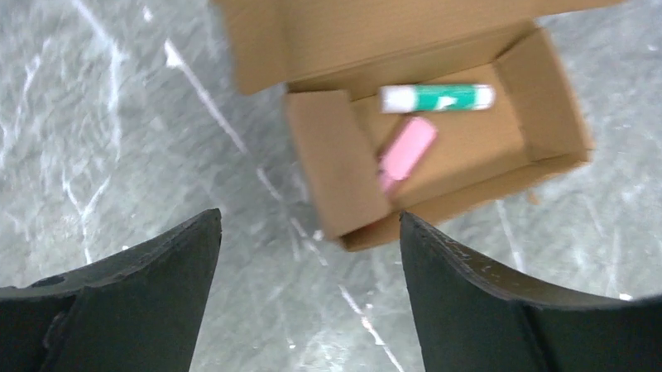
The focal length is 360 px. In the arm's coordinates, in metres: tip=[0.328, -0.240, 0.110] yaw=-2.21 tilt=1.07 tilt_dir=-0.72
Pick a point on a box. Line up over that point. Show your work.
Box: at (341, 35)
Spot straight below the gripper: (292, 225)
Error right in the picture ≈ 0.020 m
Error up in the picture ≈ 0.104 m
Picture right, in the arm's axes = (cos(yaw), sin(yaw)) = (cos(-2.21), sin(-2.21)) = (-0.597, -0.803)
Picture up, in the arm's axes = (-sin(yaw), cos(yaw)) = (0.803, -0.597)
Move = error right × picture right + error up × picture up = 0.020 × (-0.597, -0.803) + 0.104 × (0.803, -0.597) = (0.072, -0.078) m
Goal = tip + move = (0.328, -0.240) + (0.072, -0.078) = (0.400, -0.318) m
Length of the move = √(0.072² + (-0.078)²) = 0.106 m
Lined up to begin with (within 0.02 m)? 0.106 ≥ 0.02, so no
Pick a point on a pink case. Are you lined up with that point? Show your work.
Pink case: at (411, 144)
Spot straight below the gripper: (292, 225)
Error right in the picture ≈ 0.081 m
Error up in the picture ≈ 0.057 m
Picture right, in the arm's axes = (cos(yaw), sin(yaw)) = (cos(-2.21), sin(-2.21)) = (-0.597, -0.803)
Picture up, in the arm's axes = (-sin(yaw), cos(yaw)) = (0.803, -0.597)
Move = error right × picture right + error up × picture up = 0.081 × (-0.597, -0.803) + 0.057 × (0.803, -0.597) = (-0.003, -0.099) m
Goal = tip + move = (0.328, -0.240) + (-0.003, -0.099) = (0.325, -0.339) m
Length of the move = √((-0.003)² + (-0.099)²) = 0.099 m
Lined up (within 0.02 m)? 0.099 ≥ 0.02, so no
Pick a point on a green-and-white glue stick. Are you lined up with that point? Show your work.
Green-and-white glue stick: at (455, 97)
Spot straight below the gripper: (292, 225)
Error right in the picture ≈ 0.112 m
Error up in the picture ≈ 0.093 m
Picture right, in the arm's axes = (cos(yaw), sin(yaw)) = (cos(-2.21), sin(-2.21)) = (-0.597, -0.803)
Picture up, in the arm's axes = (-sin(yaw), cos(yaw)) = (0.803, -0.597)
Move = error right × picture right + error up × picture up = 0.112 × (-0.597, -0.803) + 0.093 × (0.803, -0.597) = (0.008, -0.145) m
Goal = tip + move = (0.328, -0.240) + (0.008, -0.145) = (0.336, -0.385) m
Length of the move = √(0.008² + (-0.145)²) = 0.145 m
Lined up (within 0.02 m)? 0.145 ≥ 0.02, so no
